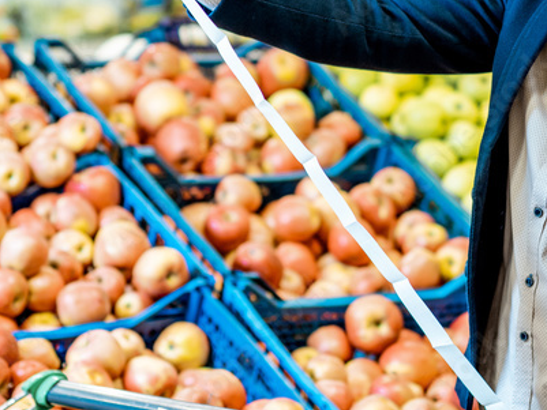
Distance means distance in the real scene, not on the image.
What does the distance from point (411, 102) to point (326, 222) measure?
0.49 meters

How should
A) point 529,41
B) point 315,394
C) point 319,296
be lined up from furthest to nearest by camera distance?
point 319,296 → point 315,394 → point 529,41

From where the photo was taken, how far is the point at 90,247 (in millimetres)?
2599

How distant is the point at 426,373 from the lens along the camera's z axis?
2446mm

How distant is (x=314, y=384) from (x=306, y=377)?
0.09 feet

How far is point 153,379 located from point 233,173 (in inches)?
29.3

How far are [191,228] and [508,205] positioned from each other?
1.05m

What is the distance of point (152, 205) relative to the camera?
9.13ft

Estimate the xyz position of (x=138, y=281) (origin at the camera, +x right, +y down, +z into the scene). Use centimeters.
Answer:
(-27, 15, 252)

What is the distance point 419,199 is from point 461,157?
198 millimetres

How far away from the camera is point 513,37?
171cm

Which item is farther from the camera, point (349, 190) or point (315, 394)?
point (349, 190)

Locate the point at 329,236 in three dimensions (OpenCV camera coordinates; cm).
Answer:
(13, 7, 279)

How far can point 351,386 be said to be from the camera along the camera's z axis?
2371mm

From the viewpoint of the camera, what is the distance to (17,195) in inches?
108

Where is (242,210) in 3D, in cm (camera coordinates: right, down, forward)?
(-7, 1, 271)

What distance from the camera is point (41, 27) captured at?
5.49 m

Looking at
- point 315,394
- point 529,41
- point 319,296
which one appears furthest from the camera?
point 319,296

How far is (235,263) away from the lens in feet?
8.49

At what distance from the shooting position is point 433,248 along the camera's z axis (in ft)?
8.90

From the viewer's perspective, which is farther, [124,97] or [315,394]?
[124,97]

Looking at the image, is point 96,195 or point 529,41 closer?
point 529,41

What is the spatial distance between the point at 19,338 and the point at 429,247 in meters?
0.91
